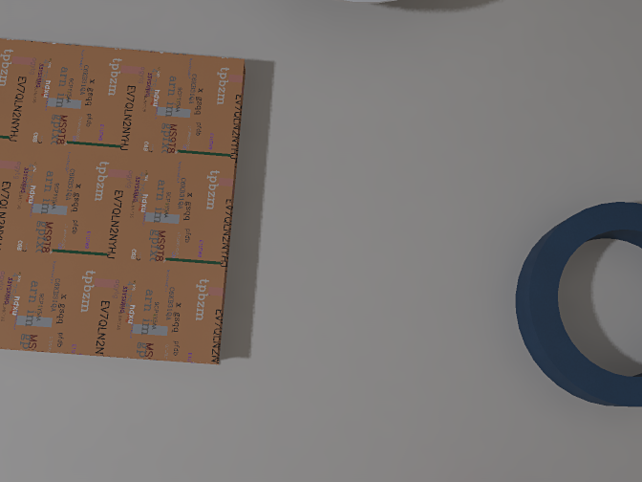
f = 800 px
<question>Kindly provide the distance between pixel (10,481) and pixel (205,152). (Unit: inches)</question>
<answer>7.6in</answer>
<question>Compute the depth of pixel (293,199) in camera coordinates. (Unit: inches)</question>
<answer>17.2in</answer>
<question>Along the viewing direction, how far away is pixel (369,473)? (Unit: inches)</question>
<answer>16.2in</answer>
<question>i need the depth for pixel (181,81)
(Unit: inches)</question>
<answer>16.9in</answer>
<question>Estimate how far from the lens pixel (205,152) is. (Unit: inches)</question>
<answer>16.6in</answer>
